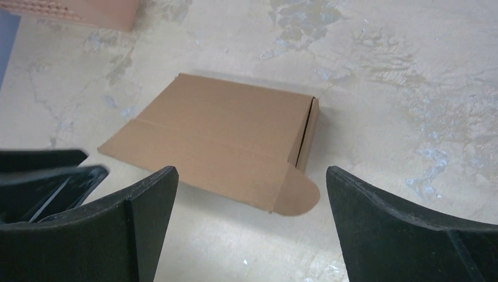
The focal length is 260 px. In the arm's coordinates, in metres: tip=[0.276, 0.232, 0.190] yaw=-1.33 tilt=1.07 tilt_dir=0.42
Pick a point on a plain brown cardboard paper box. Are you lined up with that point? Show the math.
Plain brown cardboard paper box: at (225, 129)
Going straight down, the gripper lands at: (276, 174)
Error right in the image: about -0.056 m
Error up in the image: about 0.047 m
Image right, in the arm's axes = (cos(yaw), sin(yaw)) = (cos(-1.33), sin(-1.33)) = (0.238, -0.971)
Image up, in the arm's axes = (-sin(yaw), cos(yaw)) = (0.971, 0.238)
Move = error right * image right + error up * image up = -0.056 * (0.238, -0.971) + 0.047 * (0.971, 0.238) = (0.032, 0.066) m
Target = tip + move = (0.276, 0.232) + (0.032, 0.066) = (0.308, 0.298) m
Distance to move = sqrt(0.032^2 + 0.066^2) = 0.073 m
Lined up (within 0.02 m)? 0.073 >= 0.02, so no
